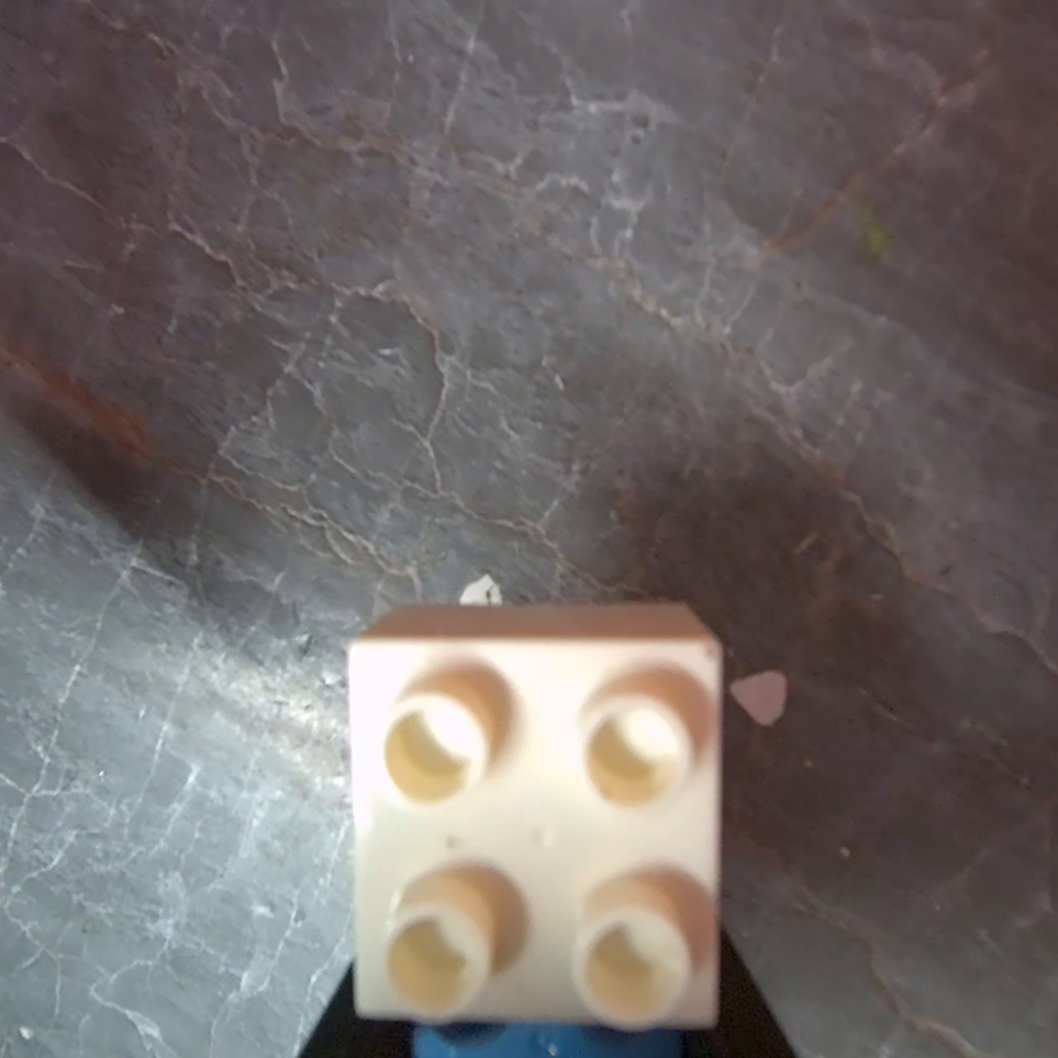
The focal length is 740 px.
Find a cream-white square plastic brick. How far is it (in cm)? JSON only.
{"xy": [536, 723], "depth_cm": 6.2}
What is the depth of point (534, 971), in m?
0.063
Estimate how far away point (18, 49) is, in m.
0.125
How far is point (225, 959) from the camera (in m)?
0.132
